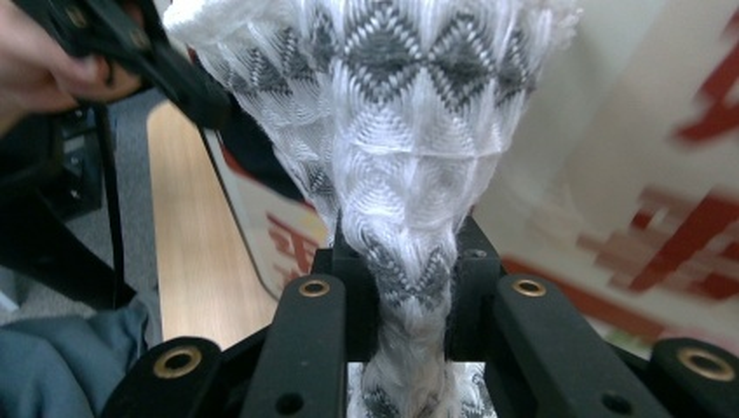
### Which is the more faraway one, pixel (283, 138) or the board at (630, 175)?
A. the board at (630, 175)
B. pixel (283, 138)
A

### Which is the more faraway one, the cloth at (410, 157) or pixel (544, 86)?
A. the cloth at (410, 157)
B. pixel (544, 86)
B

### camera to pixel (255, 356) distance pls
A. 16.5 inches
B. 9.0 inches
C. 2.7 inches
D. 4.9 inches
C

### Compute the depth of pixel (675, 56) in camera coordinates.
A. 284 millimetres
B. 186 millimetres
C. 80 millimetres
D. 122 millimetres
C

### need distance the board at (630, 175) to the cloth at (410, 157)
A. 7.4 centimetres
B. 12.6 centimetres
A

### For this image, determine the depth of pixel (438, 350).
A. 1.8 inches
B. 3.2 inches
B

